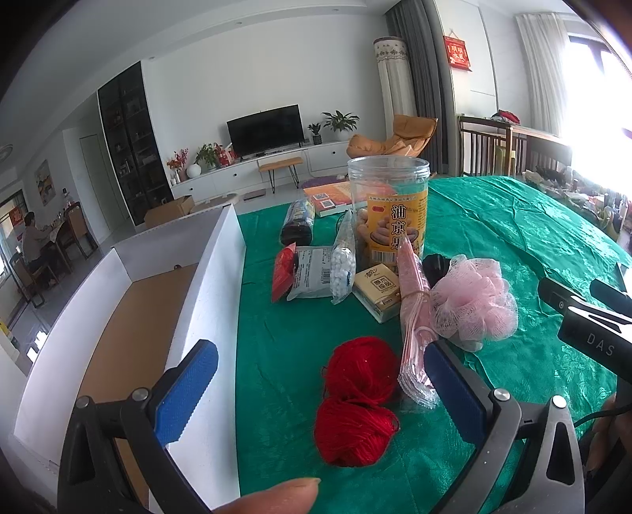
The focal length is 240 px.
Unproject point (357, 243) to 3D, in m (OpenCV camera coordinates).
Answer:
(0.051, -0.035, 0.322)

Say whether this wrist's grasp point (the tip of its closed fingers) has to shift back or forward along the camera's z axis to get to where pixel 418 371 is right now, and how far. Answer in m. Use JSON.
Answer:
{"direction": "forward", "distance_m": 0.023}

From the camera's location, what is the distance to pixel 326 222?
0.524m

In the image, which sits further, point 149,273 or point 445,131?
point 445,131

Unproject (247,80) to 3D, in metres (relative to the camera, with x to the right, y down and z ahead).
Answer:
(-0.881, -2.293, 2.189)

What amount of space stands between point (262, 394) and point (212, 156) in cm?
306.0

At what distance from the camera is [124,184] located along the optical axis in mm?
2412

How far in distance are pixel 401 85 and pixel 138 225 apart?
13.073 ft

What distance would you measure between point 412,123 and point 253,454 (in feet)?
9.255

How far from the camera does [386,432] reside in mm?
146

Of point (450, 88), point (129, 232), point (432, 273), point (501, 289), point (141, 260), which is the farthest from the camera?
point (129, 232)

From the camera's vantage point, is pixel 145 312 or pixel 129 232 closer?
pixel 145 312

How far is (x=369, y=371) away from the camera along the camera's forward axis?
179mm

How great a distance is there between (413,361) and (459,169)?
2.955 metres

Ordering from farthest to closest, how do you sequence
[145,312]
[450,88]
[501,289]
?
[450,88], [145,312], [501,289]

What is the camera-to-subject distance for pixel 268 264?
424mm

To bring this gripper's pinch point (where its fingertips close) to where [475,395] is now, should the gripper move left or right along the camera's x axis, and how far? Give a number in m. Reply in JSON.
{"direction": "right", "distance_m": 0.056}

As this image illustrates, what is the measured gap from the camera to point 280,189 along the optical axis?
2750 millimetres

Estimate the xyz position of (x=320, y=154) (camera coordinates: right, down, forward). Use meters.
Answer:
(0.012, -1.404, 2.717)

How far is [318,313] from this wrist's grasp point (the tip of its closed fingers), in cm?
17.9

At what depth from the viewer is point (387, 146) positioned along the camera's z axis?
216.2 centimetres

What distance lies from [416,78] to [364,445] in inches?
132.07

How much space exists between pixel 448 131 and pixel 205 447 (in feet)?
10.342

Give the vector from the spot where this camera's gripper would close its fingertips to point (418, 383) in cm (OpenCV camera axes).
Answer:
(7.0, 4.6, 1.8)

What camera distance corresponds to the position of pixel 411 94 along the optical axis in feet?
7.463

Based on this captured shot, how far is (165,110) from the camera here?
212.4cm
